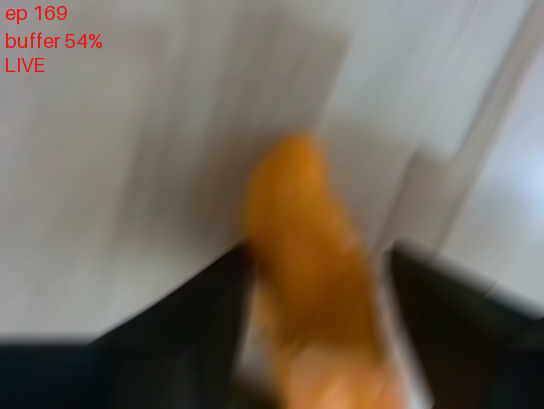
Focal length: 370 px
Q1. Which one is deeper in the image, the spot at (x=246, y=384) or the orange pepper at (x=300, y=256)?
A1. The spot at (x=246, y=384) is the more distant one.

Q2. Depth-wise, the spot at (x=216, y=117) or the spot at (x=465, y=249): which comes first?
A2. Pretty sure it's the spot at (x=216, y=117).

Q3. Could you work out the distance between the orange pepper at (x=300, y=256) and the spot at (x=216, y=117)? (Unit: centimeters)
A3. Looks like 4.2 cm.

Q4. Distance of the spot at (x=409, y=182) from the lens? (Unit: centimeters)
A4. It's about 11.1 cm away.

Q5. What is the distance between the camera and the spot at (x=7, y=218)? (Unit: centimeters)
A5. Roughly 10.1 cm.

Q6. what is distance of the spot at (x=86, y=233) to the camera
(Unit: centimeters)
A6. About 10.4 cm.

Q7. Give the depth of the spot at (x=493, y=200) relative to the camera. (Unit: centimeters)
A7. Around 11.6 cm.

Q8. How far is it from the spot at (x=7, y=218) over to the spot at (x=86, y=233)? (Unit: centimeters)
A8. Best guess: 1.9 cm.

